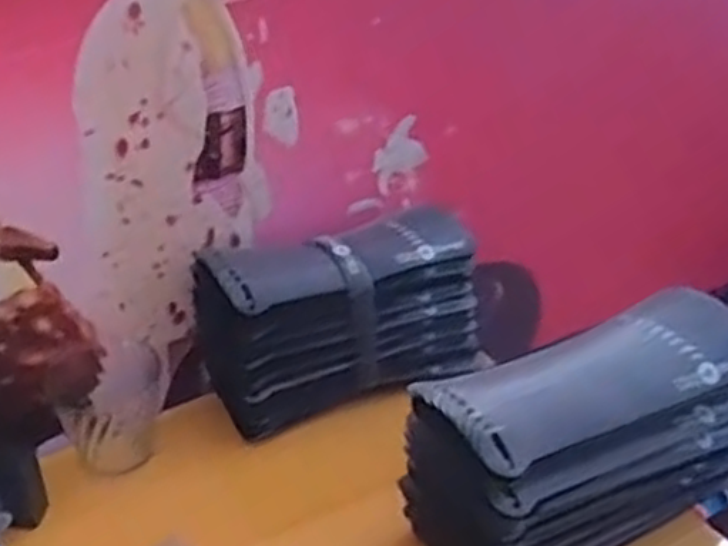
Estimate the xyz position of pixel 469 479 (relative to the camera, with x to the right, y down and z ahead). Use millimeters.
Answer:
(58, 115, 549)

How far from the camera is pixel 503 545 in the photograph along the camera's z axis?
0.57m

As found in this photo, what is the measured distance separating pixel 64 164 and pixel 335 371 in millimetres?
262

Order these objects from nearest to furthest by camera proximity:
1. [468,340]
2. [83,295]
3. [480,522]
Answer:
[480,522]
[83,295]
[468,340]

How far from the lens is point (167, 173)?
0.73 meters

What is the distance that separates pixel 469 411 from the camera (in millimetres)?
543

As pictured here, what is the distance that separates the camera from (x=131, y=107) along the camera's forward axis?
69.4 cm

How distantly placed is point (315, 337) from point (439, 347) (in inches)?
4.77

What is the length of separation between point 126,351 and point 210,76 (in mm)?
220

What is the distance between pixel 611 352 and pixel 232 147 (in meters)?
0.33

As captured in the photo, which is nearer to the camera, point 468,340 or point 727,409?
point 727,409

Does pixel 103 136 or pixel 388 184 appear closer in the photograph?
pixel 103 136

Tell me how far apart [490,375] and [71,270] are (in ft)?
1.09

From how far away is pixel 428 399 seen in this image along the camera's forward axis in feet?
1.82

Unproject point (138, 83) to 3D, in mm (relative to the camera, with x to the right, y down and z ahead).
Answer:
(-163, -138, 689)

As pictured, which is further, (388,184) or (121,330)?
(388,184)

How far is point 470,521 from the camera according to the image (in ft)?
1.88

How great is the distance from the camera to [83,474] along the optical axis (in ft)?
2.31

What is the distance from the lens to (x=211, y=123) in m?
0.74

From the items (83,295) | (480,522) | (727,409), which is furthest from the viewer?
(83,295)

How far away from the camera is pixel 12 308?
69.1cm

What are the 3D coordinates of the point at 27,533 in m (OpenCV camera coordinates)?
(-0.238, 0.185, 0.655)

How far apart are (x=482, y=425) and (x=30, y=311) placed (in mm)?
358
